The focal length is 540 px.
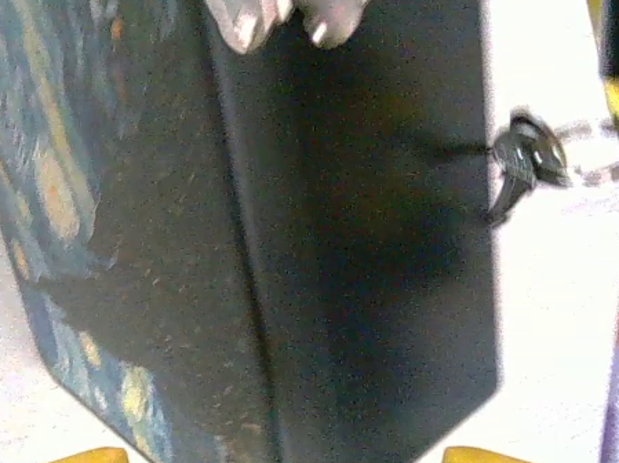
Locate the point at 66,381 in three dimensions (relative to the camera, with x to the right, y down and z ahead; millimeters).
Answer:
(-100, 62, 215)

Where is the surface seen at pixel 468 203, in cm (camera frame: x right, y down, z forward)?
(4.1, -0.7, 14.2)

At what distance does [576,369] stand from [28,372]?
0.59 metres

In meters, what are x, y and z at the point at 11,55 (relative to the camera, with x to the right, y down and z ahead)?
(-0.085, -0.050, 0.153)

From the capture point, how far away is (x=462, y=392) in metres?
0.15

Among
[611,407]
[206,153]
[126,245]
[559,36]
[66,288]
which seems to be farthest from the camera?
[611,407]

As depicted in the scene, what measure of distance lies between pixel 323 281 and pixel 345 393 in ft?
0.09

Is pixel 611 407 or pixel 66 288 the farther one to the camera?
pixel 611 407

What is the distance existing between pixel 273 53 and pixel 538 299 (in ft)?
1.69

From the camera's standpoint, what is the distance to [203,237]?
4.11 inches

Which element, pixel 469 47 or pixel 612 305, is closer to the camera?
pixel 469 47

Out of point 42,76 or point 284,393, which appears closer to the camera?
point 284,393

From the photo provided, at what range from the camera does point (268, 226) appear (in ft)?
0.33

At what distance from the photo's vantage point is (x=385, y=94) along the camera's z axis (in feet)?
0.39

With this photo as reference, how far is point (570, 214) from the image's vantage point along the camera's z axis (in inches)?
22.46

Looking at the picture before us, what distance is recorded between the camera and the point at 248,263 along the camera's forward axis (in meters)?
0.10

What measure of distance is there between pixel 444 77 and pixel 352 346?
67 millimetres

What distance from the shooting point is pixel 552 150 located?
13.0cm

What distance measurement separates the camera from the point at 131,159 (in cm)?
11.7

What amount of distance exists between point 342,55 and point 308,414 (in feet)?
0.24

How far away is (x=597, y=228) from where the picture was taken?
0.62 meters

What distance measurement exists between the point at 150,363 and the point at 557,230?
0.51m

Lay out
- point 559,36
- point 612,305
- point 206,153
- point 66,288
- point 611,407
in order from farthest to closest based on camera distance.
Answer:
1. point 611,407
2. point 612,305
3. point 559,36
4. point 66,288
5. point 206,153
